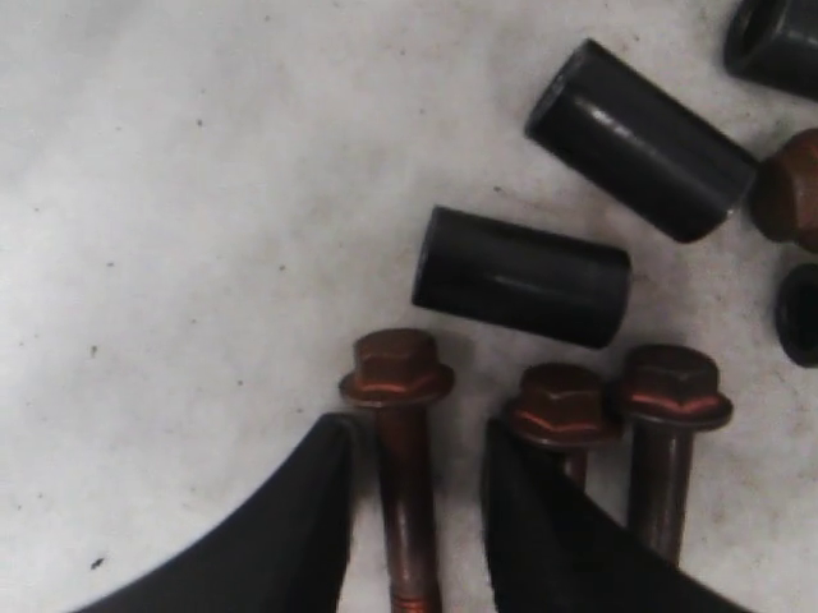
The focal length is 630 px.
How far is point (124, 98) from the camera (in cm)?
11.1
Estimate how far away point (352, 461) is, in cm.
10.3
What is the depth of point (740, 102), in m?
0.109
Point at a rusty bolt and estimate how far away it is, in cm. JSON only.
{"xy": [785, 192], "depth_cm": 9.7}
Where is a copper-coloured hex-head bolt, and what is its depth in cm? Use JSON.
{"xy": [399, 377], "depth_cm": 9.8}
